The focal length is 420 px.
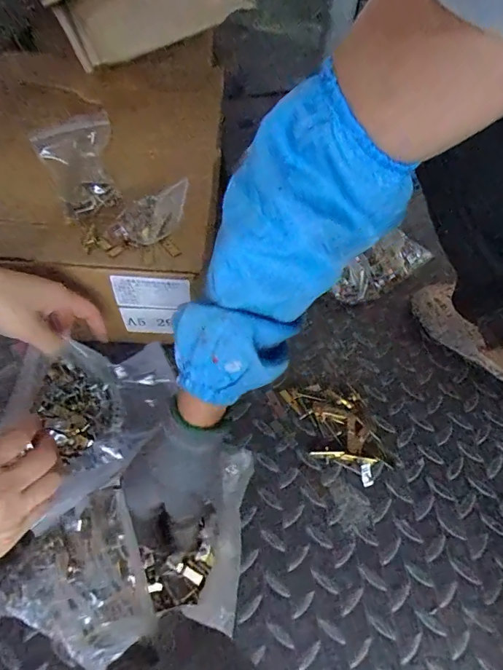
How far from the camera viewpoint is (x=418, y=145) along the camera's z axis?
0.238 m

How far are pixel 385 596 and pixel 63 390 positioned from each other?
39.9cm

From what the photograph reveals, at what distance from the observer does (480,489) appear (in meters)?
0.475

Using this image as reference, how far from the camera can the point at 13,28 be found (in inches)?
23.22

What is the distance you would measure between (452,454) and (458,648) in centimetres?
18.7

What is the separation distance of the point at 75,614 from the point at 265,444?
0.778 ft

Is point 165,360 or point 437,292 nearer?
point 165,360

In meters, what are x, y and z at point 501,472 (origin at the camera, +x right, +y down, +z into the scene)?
(0.286, 0.157, 0.486)

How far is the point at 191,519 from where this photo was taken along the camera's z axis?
0.353 metres

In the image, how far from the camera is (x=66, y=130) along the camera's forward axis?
0.418 m

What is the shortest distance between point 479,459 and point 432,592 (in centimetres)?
15.7

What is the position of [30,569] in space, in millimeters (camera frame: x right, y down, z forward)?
(-198, 210, 380)

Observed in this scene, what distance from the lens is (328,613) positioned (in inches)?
15.75

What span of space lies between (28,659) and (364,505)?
1.122 ft

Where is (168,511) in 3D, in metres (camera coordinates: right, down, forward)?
(-0.069, 0.147, 0.353)

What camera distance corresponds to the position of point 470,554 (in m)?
0.437

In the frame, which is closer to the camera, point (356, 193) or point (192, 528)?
point (356, 193)

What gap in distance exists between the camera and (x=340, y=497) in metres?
0.459

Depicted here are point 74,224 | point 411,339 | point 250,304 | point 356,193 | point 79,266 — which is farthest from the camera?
point 411,339

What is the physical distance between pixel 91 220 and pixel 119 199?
0.040 meters

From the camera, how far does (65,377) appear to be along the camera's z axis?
48.8cm

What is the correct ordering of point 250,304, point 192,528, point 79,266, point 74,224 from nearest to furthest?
1. point 250,304
2. point 192,528
3. point 79,266
4. point 74,224

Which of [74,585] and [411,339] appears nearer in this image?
[74,585]
